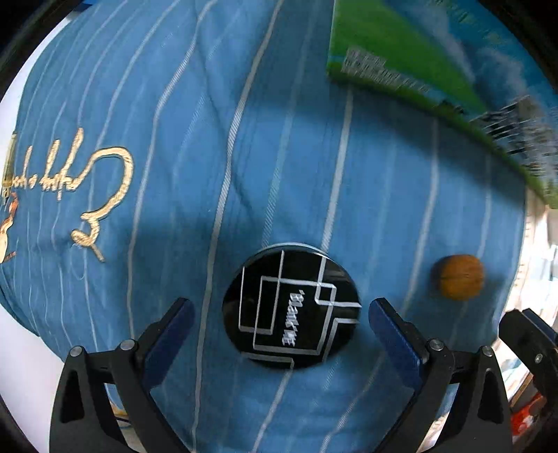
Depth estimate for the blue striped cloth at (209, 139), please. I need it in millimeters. 124 mm.
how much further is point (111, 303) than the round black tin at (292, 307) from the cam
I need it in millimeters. 24 mm.
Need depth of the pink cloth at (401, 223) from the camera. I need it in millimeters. I can't see the pink cloth here.
